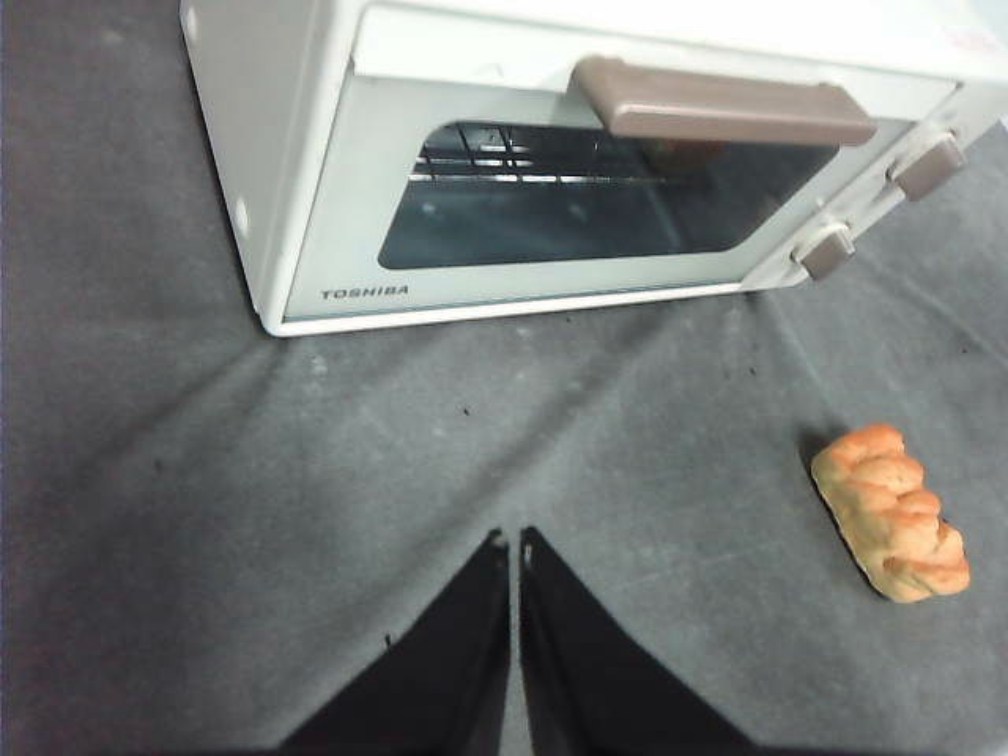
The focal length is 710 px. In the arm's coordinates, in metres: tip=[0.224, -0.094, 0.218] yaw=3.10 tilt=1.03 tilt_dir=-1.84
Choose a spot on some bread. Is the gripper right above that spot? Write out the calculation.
Bread: at (890, 511)
Spot straight below the gripper: (339, 727)
Error right in the image ≈ 0.284 m
Error up in the image ≈ 0.124 m
Image right, in the arm's axes = (cos(yaw), sin(yaw)) = (cos(3.10), sin(3.10)) = (-0.999, 0.042)
Image up, in the arm's axes = (-sin(yaw), cos(yaw)) = (-0.042, -0.999)
Move = error right × image right + error up × image up = 0.284 × (-0.999, 0.042) + 0.124 × (-0.042, -0.999) = (-0.289, -0.112) m
Target = tip + move = (0.224, -0.094) + (-0.289, -0.112) = (-0.065, -0.206) m
Length of the move = √((-0.289)² + (-0.112)²) = 0.310 m
Lined up (within 0.02 m)? 0.310 ≥ 0.02, so no
